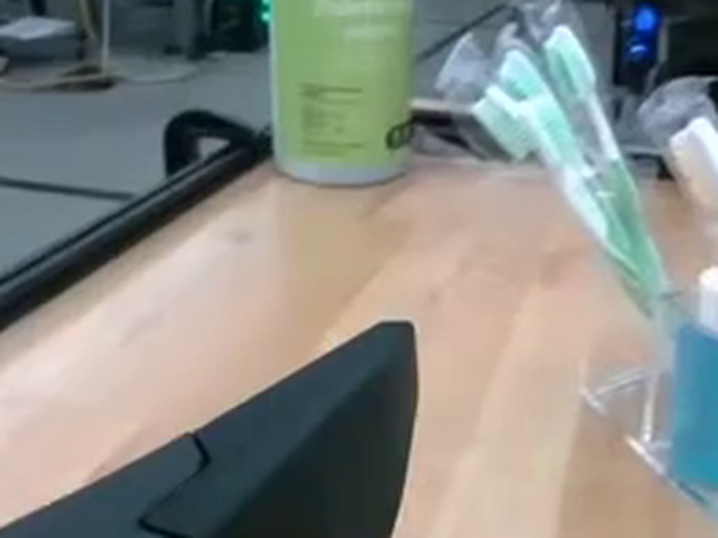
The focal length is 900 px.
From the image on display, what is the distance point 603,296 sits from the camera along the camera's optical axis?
53.7 cm

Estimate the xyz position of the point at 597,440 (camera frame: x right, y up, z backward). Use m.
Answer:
(0.110, -0.080, -0.407)

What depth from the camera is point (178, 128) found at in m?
0.775

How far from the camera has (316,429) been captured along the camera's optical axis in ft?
0.261

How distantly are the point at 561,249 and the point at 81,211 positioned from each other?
8.478 ft

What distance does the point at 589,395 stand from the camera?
0.440 meters

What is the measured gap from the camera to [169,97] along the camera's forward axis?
4.203 meters

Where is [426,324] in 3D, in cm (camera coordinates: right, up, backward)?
(4.0, -3.1, -51.4)

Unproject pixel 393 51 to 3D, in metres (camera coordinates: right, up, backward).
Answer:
(0.027, 0.165, -0.678)

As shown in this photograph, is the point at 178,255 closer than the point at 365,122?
Yes

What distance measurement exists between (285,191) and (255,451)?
2.088ft

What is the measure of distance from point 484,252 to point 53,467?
11.46 inches

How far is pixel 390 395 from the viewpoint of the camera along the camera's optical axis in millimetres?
97

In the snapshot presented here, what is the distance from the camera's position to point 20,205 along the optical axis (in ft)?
10.036

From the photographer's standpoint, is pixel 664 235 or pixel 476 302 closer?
pixel 476 302

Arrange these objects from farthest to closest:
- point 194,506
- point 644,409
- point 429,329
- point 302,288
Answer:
point 302,288 → point 429,329 → point 644,409 → point 194,506

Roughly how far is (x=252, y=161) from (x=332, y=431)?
27.04 inches

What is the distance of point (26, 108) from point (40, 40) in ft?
2.309

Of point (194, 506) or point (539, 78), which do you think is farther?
point (539, 78)

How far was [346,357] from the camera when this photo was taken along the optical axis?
9.8 cm

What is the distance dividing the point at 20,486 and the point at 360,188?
36.7 cm

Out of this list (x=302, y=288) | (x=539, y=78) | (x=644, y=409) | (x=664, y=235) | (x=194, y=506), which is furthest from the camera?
(x=664, y=235)

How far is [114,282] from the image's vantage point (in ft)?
1.878
